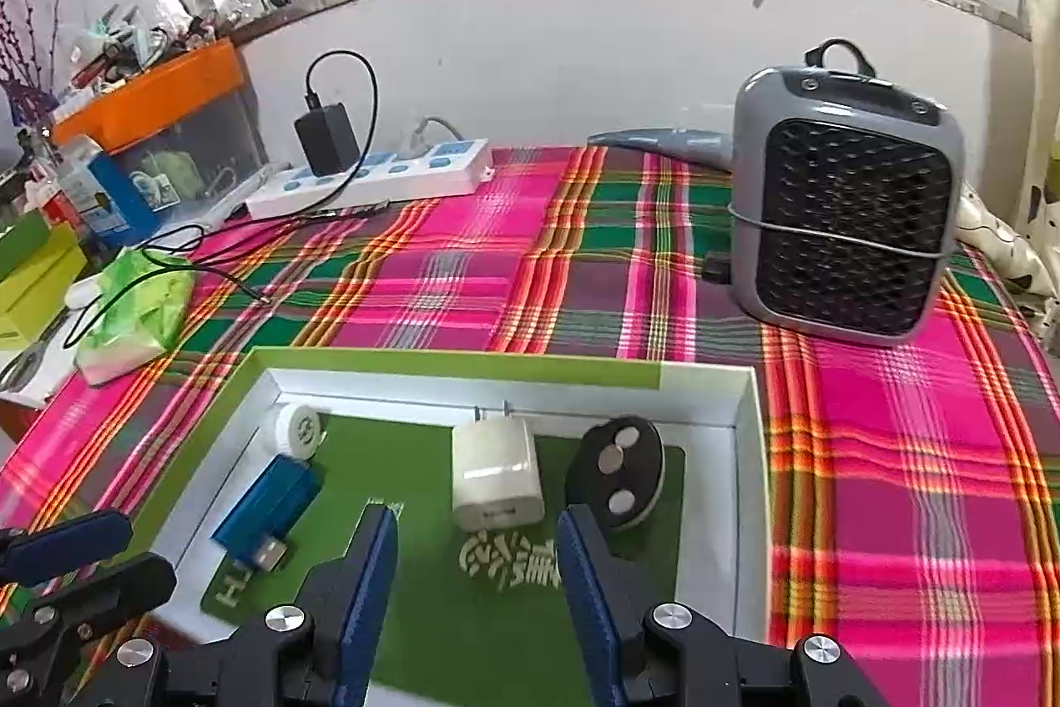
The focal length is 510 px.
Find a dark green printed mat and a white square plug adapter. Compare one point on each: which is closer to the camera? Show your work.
Dark green printed mat: pixel (518, 632), depth ≈ 16.1 cm
White square plug adapter: pixel (497, 477), depth ≈ 18.4 cm
Compare the depths: 16.1 < 18.4
Closer to the camera: dark green printed mat
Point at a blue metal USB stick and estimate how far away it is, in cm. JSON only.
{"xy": [268, 498], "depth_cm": 20.4}
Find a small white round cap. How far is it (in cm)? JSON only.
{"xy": [299, 431], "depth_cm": 22.6}
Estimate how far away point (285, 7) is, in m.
0.510
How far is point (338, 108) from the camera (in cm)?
42.7
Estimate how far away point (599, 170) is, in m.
0.403
